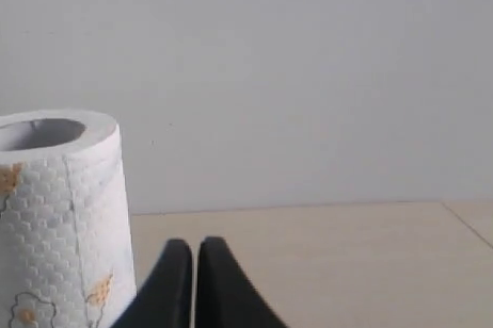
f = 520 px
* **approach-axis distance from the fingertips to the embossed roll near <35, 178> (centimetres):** 9.9
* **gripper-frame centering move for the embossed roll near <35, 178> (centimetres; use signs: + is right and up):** -6.6, -2.2
